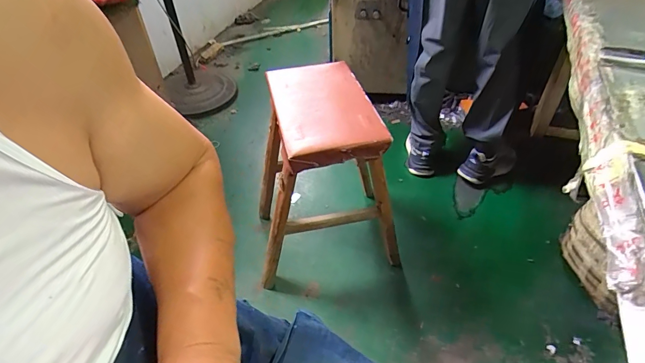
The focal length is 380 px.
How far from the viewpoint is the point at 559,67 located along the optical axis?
5.170 ft

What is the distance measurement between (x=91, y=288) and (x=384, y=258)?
3.277ft

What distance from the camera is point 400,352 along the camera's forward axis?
3.186 feet

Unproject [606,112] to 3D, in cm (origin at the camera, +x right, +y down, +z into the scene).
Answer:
(40.8, -10.0, 55.2)

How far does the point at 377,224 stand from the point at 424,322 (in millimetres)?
294

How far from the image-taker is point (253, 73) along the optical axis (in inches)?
84.54

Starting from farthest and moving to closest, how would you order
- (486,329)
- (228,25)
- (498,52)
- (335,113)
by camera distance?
(228,25) > (498,52) > (486,329) > (335,113)

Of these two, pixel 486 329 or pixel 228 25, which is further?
pixel 228 25

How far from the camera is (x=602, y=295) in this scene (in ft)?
3.50

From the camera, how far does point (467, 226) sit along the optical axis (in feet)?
4.29

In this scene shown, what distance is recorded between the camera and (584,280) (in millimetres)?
1105

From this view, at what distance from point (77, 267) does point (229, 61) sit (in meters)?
2.23

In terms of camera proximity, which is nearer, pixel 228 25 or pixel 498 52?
pixel 498 52

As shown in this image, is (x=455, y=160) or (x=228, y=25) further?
(x=228, y=25)

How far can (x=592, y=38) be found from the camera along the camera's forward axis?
734 mm

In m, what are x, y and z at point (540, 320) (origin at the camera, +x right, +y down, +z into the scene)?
(0.595, 0.379, 1.047)

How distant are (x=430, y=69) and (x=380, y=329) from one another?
2.590 ft

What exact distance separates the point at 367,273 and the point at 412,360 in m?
0.29

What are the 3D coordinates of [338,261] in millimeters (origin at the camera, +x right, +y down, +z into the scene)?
(49, 252, 1210)

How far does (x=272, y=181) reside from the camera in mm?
1213

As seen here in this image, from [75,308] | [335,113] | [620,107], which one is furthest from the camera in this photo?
[335,113]

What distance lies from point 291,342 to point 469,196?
111.5cm

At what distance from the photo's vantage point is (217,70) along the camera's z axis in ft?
7.12
